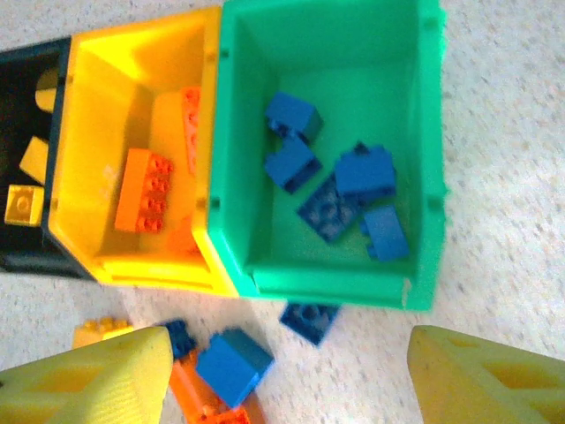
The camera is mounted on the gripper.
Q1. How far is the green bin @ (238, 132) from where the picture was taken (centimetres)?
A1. Roughly 20.5 centimetres

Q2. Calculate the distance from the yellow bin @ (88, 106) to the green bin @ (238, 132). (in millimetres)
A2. Roughly 126 millimetres

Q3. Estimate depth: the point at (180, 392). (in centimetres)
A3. Roughly 24.2 centimetres

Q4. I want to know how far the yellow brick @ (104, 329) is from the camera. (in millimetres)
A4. Roughly 272 millimetres

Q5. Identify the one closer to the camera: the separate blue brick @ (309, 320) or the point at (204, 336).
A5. The separate blue brick @ (309, 320)

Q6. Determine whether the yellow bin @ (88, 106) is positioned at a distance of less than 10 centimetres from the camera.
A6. No

